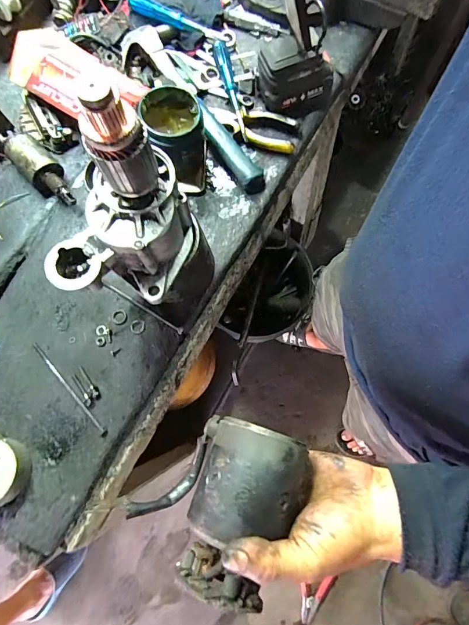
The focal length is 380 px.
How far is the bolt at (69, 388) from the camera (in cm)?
52.4
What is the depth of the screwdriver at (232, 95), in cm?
62.5
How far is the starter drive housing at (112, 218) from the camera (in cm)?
41.6
